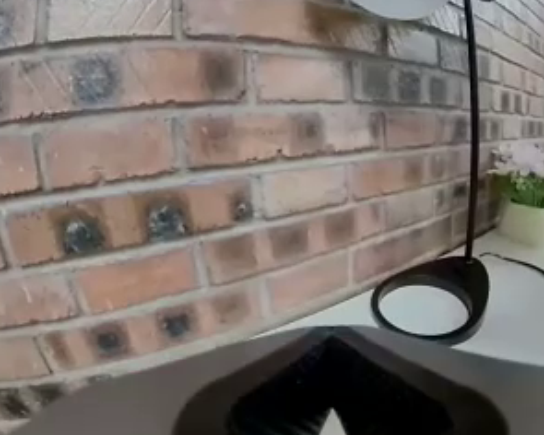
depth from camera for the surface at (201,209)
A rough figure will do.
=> 27 cm.
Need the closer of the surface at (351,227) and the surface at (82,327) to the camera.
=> The surface at (82,327).
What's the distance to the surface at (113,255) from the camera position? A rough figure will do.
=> 25 cm.
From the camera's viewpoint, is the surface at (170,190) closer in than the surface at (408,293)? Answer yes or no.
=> Yes.
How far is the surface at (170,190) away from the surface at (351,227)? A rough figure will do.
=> 22 cm.
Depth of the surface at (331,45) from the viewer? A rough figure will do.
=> 27 cm.
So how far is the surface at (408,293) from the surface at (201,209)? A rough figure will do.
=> 29 cm.
